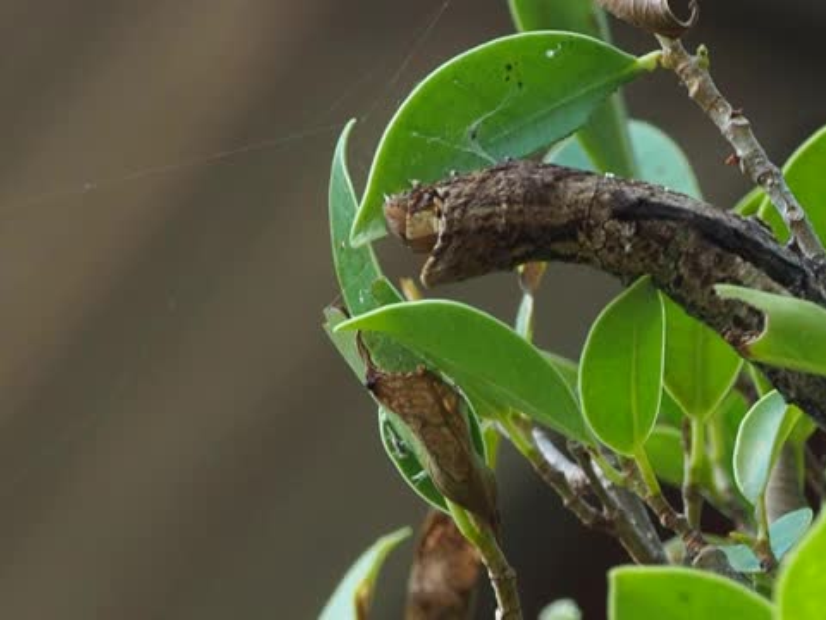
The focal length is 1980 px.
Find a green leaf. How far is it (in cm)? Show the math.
Pixel: (491, 112)
Endpoints: (353, 226), (653, 57)
Apparent span = √((653 - 353)² + (226 - 57)²) = 344 px
Real span ≈ 5.4 cm
Depth = focal length × real span / apparent span = 1980 × 5.4 / 344 = 31.1 cm
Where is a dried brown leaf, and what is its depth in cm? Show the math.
Pixel: (439, 436)
Endpoints: (396, 372), (496, 527)
Apparent span = √((496 - 396)² + (527 - 372)²) = 184 px
Real span ≈ 2.7 cm
Depth = focal length × real span / apparent span = 1980 × 2.7 / 184 = 29.1 cm
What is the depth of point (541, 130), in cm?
31.4
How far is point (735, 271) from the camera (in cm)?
27.9
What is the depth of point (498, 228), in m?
0.275
